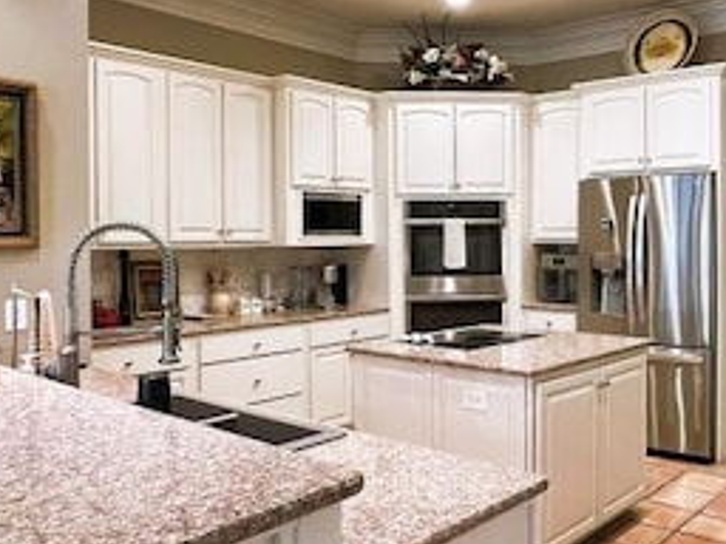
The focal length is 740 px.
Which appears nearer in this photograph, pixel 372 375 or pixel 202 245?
pixel 372 375

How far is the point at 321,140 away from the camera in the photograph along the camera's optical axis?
502 cm

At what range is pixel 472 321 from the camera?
549 cm

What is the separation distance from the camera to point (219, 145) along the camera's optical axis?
15.2 ft

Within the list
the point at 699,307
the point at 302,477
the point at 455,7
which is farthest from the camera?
the point at 455,7

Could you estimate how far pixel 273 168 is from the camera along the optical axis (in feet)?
16.2

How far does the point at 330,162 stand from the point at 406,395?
2205mm

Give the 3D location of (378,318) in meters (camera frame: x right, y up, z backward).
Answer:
(0.15, -0.32, -5.25)

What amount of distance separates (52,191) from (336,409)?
2440 millimetres

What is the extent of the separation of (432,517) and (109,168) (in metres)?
3.24

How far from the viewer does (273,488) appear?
3.51 ft

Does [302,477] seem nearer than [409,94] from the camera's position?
Yes

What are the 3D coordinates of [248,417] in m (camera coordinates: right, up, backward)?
(-0.29, -0.38, -2.05)

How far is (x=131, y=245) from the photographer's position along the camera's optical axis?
14.3ft

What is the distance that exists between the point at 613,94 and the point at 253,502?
4.39 meters

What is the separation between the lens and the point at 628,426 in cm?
342

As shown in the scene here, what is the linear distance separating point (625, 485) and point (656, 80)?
8.42 feet

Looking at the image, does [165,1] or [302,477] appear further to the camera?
[165,1]

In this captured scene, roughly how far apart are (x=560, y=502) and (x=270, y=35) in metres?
3.70

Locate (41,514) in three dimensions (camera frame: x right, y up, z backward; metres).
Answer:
(-0.40, -0.31, -1.03)

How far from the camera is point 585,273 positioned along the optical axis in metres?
4.88

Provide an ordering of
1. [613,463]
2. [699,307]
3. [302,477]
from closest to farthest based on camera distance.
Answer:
[302,477]
[613,463]
[699,307]

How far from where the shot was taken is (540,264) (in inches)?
215
